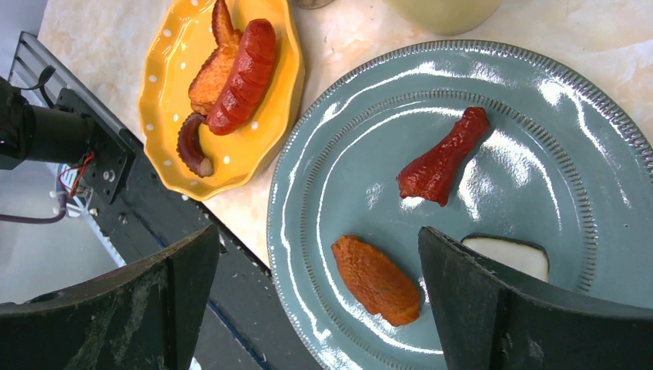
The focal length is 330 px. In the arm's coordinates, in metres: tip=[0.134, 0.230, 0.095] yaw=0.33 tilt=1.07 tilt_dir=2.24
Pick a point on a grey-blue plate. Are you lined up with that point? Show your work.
Grey-blue plate: at (585, 116)
Where the gripper would land if lowered vertically: (381, 229)
Gap right in the picture ≈ 0.109 m
Gap up in the picture ≈ 0.055 m
Picture right, in the arm's axes = (cos(yaw), sin(yaw)) = (cos(0.33), sin(0.33)) = (0.946, 0.324)
Picture up, in the arm's axes = (-sin(yaw), cos(yaw)) = (-0.324, 0.946)
Move = gap right × picture right + gap up × picture up = 0.109 × (0.946, 0.324) + 0.055 × (-0.324, 0.946) = (0.085, 0.087) m
Goal = tip + move = (0.134, 0.230) + (0.085, 0.087) = (0.219, 0.317) m
Length of the move = √(0.085² + 0.087²) = 0.122 m
Lined up (within 0.02 m)? 0.122 ≥ 0.02, so no
